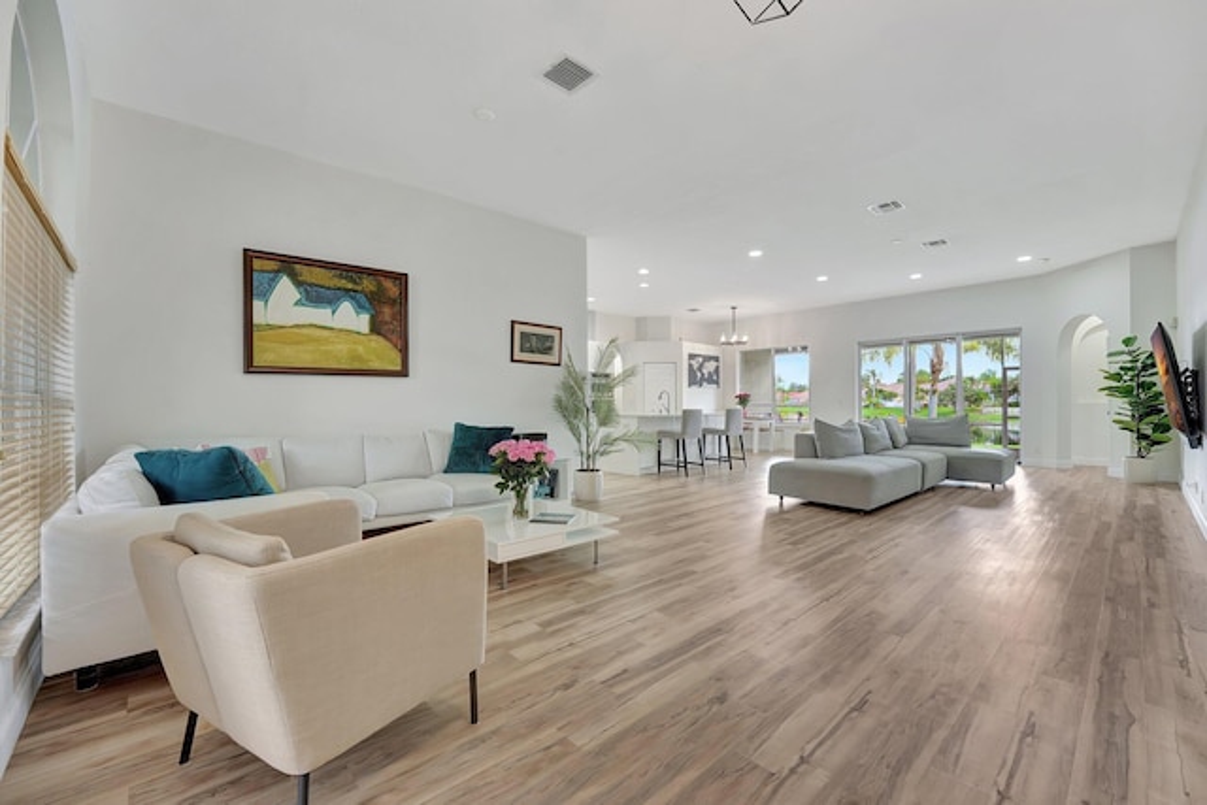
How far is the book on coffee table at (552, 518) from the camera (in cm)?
345.0
